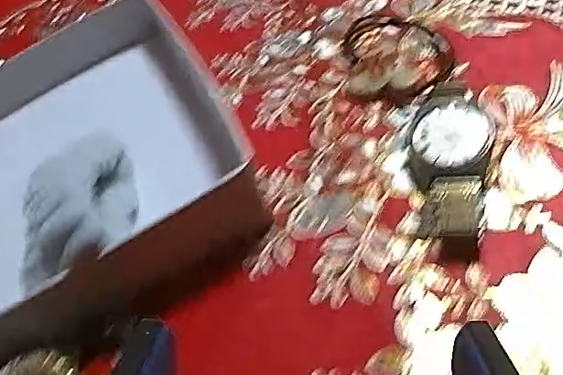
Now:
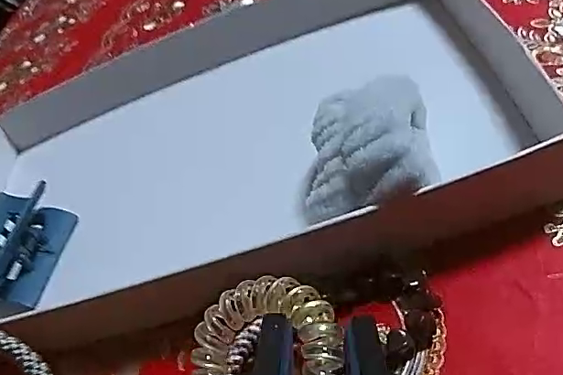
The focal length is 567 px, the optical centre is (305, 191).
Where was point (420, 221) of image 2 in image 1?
[117, 277]
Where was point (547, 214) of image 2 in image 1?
[248, 246]
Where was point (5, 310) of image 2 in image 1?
out of view
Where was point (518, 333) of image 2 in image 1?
[220, 369]
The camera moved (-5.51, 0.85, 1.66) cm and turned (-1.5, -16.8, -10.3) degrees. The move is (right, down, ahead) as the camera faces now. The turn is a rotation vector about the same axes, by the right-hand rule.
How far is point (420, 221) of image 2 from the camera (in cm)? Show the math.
In image 1: (117, 277)
Lens distortion: too large to triangulate
Depth ~ 19.9 cm
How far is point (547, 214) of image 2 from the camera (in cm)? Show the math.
In image 1: (248, 246)
Lens distortion: too large to triangulate
Depth ~ 20.5 cm
